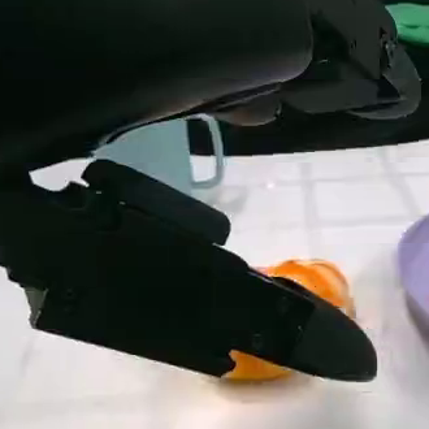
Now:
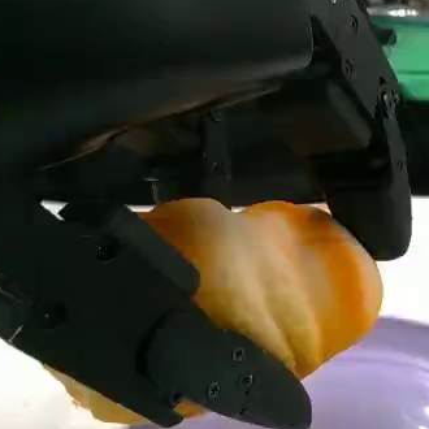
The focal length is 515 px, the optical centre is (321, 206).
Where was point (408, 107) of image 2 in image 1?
out of view
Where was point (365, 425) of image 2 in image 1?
out of view
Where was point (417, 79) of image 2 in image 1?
out of view
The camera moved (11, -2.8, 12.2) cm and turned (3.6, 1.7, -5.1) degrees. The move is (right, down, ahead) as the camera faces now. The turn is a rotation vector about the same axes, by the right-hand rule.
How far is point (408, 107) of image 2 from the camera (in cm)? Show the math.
Same point in image 1: out of view, so can't triangulate
Depth ≈ 66.2 cm
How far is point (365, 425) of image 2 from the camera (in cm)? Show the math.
Same point in image 1: out of view, so can't triangulate
Depth ≈ 23.8 cm
